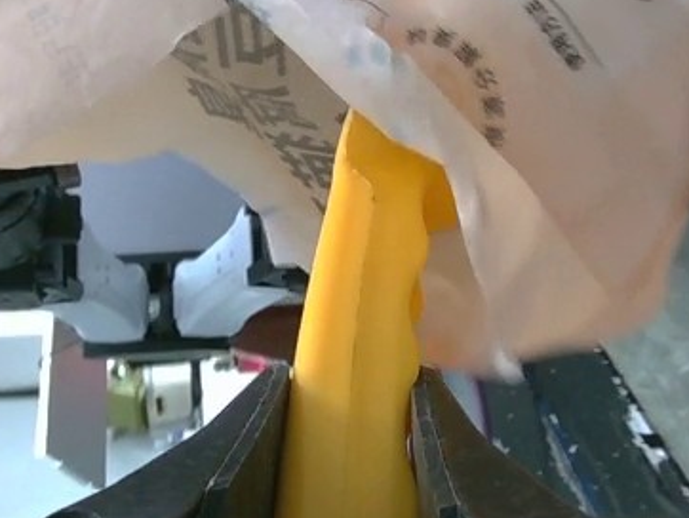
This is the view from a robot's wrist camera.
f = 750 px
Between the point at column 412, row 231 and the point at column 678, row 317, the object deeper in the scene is the point at column 678, row 317.
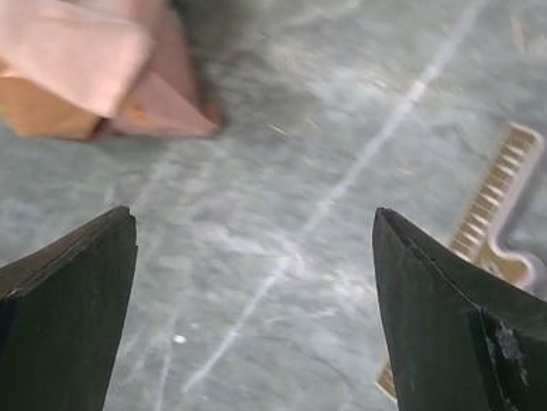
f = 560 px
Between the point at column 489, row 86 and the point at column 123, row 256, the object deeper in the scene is the point at column 489, row 86.
